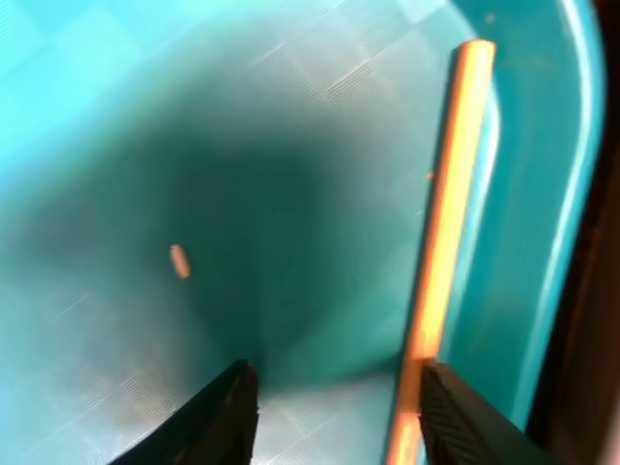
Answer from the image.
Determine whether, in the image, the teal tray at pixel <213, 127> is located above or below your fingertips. above
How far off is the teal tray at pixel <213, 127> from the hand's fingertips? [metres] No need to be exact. 0.06
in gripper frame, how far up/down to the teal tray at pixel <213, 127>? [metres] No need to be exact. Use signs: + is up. 0.06
